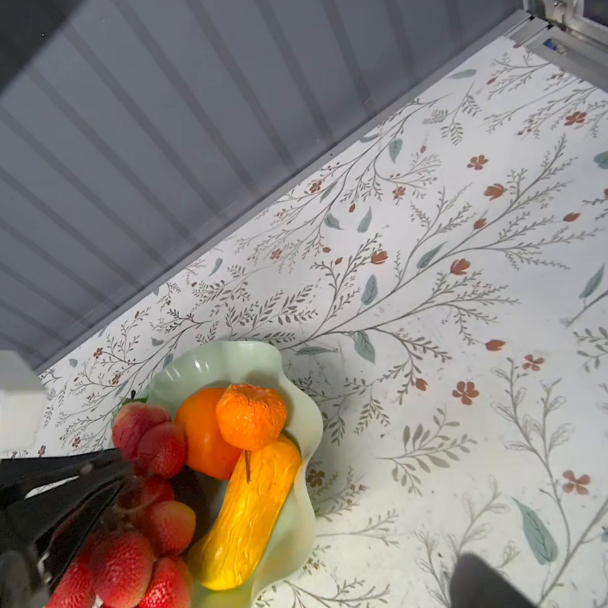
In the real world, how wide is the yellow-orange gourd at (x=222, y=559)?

About 1.6 in

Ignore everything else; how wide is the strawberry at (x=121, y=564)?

About 1.4 in

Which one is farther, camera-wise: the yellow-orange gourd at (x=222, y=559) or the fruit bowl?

The fruit bowl

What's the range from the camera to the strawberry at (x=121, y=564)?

About 10.0 in

